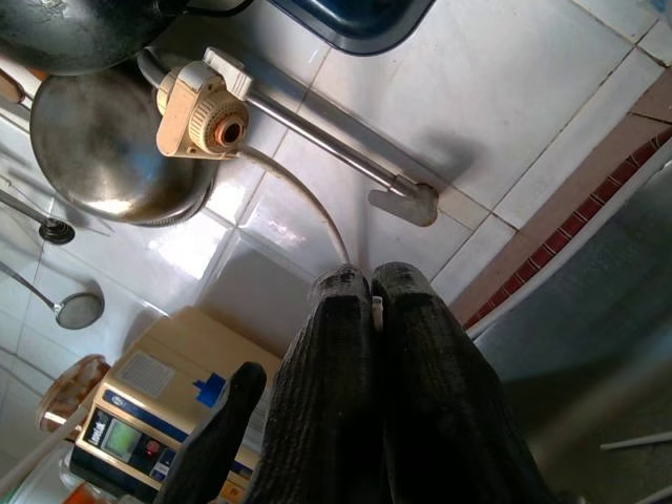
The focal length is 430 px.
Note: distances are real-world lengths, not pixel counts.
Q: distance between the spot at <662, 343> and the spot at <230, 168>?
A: Approximately 48.2 cm.
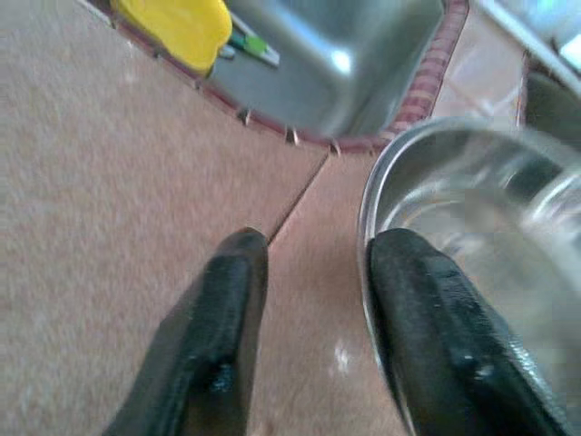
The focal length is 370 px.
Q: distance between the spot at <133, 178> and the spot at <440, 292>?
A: Approximately 9.3 cm.
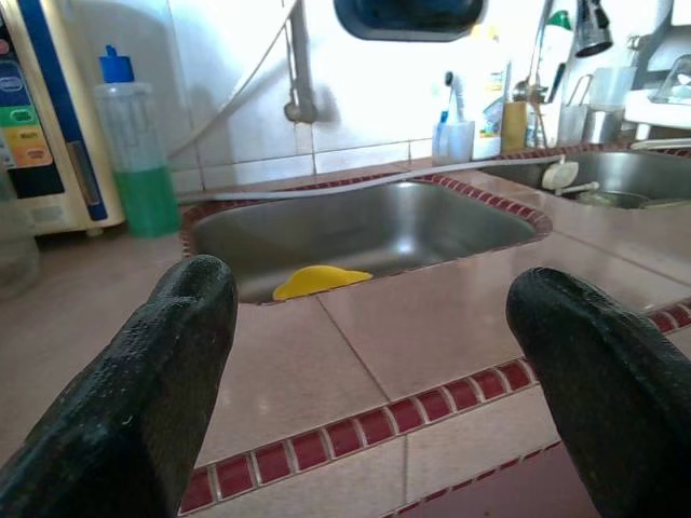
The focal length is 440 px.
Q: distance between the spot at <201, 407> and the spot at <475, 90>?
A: Approximately 79.4 cm.
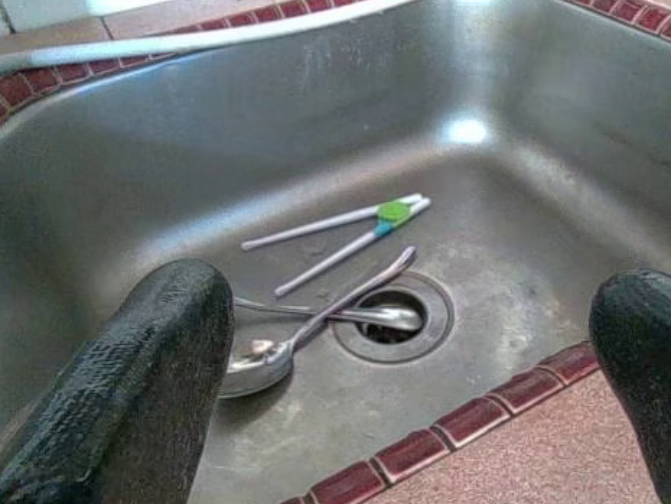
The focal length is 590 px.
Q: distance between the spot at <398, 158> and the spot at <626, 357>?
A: Approximately 42.0 cm.
